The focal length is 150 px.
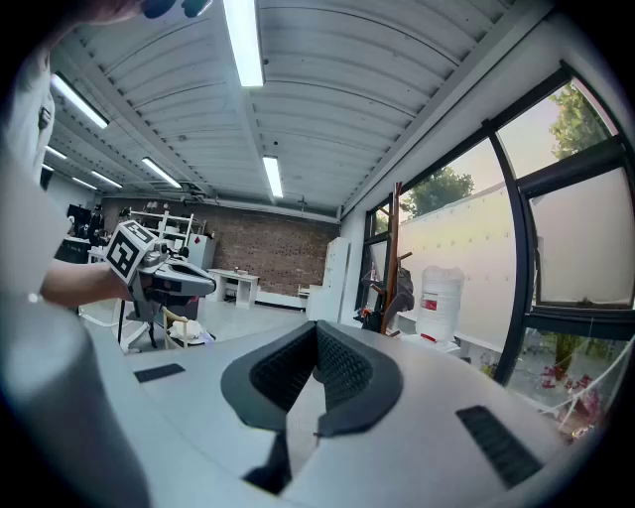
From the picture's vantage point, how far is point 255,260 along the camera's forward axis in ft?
12.884

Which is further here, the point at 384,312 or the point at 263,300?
the point at 263,300

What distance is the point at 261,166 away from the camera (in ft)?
7.310

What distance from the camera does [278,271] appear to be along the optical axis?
13.084 ft

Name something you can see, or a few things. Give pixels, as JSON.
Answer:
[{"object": "ceiling tubes", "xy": [243, 41]}]

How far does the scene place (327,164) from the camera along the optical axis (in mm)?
2326

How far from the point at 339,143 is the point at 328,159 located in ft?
1.315

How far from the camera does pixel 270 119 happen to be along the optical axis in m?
1.490

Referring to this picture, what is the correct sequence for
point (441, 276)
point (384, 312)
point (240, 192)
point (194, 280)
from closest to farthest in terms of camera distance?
point (194, 280), point (384, 312), point (441, 276), point (240, 192)

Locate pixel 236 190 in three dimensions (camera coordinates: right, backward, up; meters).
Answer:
(-2.184, -3.580, 1.591)

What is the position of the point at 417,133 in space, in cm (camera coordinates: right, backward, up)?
(104.1, -117.3, 123.5)

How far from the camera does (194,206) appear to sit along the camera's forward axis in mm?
3761

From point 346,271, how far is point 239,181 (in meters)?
3.171

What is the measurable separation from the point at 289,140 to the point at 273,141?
0.253 meters

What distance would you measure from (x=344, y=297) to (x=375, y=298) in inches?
25.56

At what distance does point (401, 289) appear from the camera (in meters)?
0.598

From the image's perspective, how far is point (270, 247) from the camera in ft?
13.171

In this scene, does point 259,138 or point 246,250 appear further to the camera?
point 246,250
